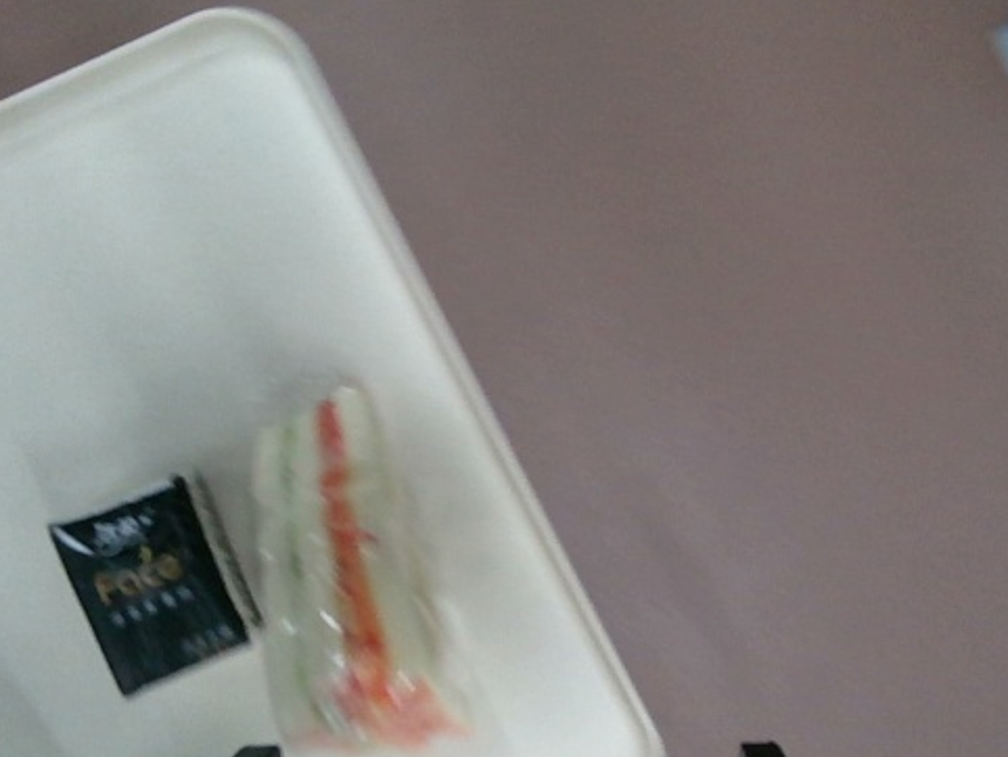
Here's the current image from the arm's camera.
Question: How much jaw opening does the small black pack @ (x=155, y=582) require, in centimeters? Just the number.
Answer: 5

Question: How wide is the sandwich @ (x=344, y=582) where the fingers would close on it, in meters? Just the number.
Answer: 0.06

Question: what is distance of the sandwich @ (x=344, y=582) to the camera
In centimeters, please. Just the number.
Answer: 30

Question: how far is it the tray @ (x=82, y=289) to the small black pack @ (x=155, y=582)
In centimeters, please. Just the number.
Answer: 13

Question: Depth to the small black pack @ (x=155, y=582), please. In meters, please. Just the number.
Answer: 0.31

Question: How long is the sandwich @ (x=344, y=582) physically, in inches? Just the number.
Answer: 5

